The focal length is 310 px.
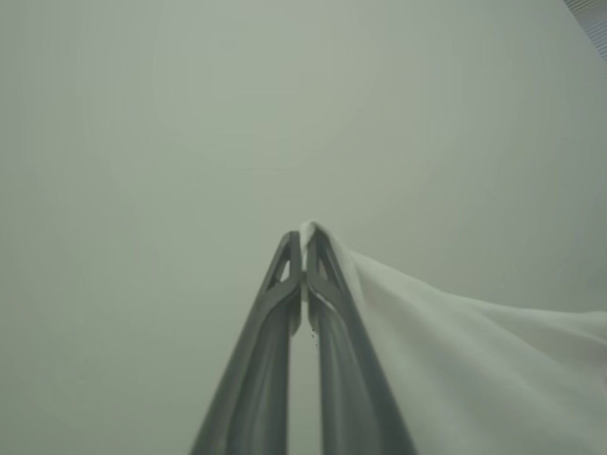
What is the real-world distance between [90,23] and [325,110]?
0.388 m

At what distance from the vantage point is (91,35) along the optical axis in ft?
1.516

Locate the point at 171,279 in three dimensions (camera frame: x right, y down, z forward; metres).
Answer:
(-0.174, 0.069, 0.422)

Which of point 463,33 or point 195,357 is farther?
point 463,33

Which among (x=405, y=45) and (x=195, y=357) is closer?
(x=195, y=357)

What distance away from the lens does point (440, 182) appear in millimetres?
473

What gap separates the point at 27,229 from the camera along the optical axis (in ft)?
1.390

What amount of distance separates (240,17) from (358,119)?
0.827ft

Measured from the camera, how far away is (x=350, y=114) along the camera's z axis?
47.4cm

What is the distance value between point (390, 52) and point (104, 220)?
1.683 ft

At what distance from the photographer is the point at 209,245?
428 millimetres

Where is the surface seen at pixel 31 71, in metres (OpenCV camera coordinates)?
(-0.409, -0.235, 0.456)

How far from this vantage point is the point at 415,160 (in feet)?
1.562

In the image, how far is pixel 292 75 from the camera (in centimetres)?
46.8

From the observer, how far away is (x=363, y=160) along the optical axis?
46.6cm

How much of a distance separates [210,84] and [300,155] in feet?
0.554

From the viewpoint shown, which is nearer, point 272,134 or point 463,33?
point 272,134

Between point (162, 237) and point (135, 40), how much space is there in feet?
1.004

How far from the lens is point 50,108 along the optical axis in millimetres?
444

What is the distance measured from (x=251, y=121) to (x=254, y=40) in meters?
0.140

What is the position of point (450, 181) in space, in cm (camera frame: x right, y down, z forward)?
(23.1, -7.3, 47.3)
